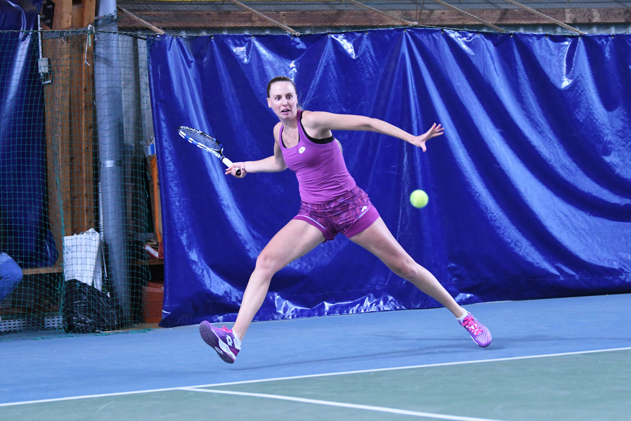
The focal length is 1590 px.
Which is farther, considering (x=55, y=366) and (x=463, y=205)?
(x=463, y=205)

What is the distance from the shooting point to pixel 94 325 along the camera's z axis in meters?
13.8

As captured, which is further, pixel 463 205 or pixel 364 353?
pixel 463 205

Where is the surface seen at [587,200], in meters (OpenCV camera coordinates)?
(2.67, -0.10, 15.64)

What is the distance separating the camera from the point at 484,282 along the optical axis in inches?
597

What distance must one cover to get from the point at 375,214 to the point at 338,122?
865 millimetres

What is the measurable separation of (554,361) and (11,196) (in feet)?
24.5

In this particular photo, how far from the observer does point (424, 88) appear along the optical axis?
14902 mm

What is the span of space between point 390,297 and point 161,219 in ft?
7.38

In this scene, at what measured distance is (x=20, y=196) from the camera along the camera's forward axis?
14531mm

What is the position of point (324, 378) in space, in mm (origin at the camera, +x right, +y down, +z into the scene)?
(47, 836, 7961)

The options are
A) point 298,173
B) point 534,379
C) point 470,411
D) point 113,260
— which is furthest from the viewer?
point 113,260

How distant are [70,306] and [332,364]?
529 centimetres

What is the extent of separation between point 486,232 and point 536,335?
4.57 m

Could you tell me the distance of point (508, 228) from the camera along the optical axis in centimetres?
1520

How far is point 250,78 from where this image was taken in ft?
47.3

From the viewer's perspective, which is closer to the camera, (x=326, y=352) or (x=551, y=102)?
(x=326, y=352)

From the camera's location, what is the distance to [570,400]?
6.31 m

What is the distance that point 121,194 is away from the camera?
14.1 m

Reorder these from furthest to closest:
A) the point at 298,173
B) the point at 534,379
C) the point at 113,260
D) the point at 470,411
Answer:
1. the point at 113,260
2. the point at 298,173
3. the point at 534,379
4. the point at 470,411

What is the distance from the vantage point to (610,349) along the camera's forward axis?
897 centimetres

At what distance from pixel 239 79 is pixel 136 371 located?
5561 millimetres

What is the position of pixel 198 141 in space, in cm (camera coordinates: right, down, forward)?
(-82, -48, 1115)
